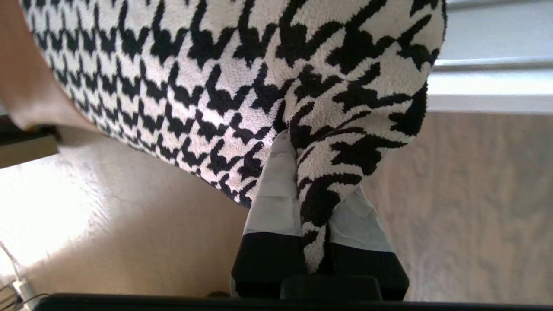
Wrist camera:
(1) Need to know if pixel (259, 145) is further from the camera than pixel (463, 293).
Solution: no
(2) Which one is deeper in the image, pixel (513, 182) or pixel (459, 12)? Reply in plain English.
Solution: Between pixel (513, 182) and pixel (459, 12), the one that lies farther from the camera is pixel (513, 182).
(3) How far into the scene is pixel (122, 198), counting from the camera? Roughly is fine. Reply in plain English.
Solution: Measured from the camera, pixel (122, 198) is 0.62 m away.
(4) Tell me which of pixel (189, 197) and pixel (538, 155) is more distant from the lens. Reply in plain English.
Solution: Of pixel (189, 197) and pixel (538, 155), the one sitting further away is pixel (189, 197).
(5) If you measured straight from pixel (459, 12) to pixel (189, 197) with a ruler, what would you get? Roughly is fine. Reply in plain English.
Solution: The distance of pixel (459, 12) from pixel (189, 197) is about 0.47 m.
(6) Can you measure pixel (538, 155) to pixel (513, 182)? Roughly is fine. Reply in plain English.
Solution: Measured point to point, pixel (538, 155) and pixel (513, 182) are 0.03 m apart.
